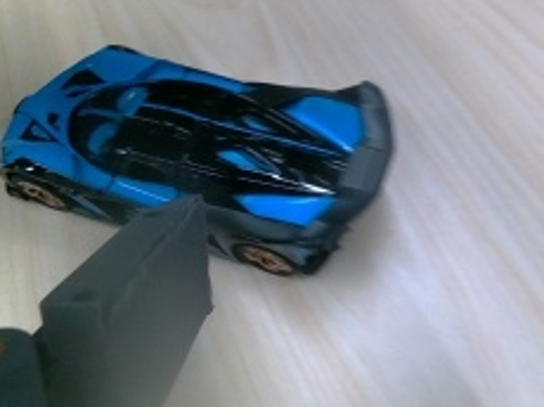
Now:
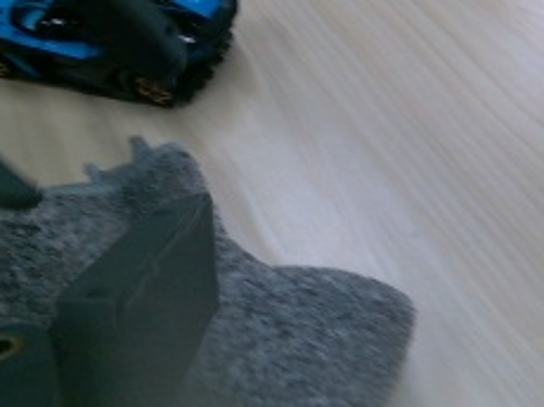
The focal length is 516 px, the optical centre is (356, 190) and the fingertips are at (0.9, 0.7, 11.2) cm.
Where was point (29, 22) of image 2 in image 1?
[95, 143]
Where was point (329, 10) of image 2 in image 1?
[496, 123]
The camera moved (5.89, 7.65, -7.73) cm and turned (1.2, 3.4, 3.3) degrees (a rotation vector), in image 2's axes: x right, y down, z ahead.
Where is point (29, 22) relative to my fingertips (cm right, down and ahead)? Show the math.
Same point in image 1: (95, 143)
Lens distortion: small
Without the rotation = (95, 143) rotated by (-1.2, -3.4, -3.3) degrees = (54, 169)
Shift in y = 169 − 22 = 147 px
Pixels from centre = 169 − 190 = -21 px
Depth = (focal length × move down − pixels from centre × move ahead) / shift = (516 × 7.65 − (-21) × (-7.73)) / 147 = (3947.4 − 162.33) / 147 = 3785.07 / 147 = 25.7 cm
Right of the camera ≈ -16.4 cm
Down from the camera ≈ -8.5 cm
Offset = (right, down, depth) − fingertips = (-16.4, -8.5, 25.7) − (0.9, 0.7, 11.2) = (-17.3, -9.2, 14.5) cm
Between the fingers? no
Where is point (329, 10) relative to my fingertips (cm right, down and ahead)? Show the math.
Same point in image 1: (496, 123)
Lens distortion: small
Without the rotation = (496, 123) rotated by (-1.2, -3.4, -3.3) degrees = (460, 128)
Shift in x = 460 − 329 = 131 px
Pixels from centre = 460 − 356 = 104 px
Depth = (focal length × move right − pixels from centre × move ahead) / shift = (516 × 5.89 − 104 × (-7.73)) / 131 = (3039.24 − (-803.92)) / 131 = 3843.16 / 131 = 29.3 cm
Right of the camera = (x − centre x) × depth / focal length = (329 − 356) × 29.3 / 516 = -1.5 cm
Down from the camera = (y − centre y) × depth / focal length = (10 − 190) × 29.3 / 516 = -10.2 cm
Offset = (right, down, depth) − fingertips = (-1.5, -10.2, 29.3) − (0.9, 0.7, 11.2) = (-2.4, -10.9, 18.1) cm
Between the fingers? no
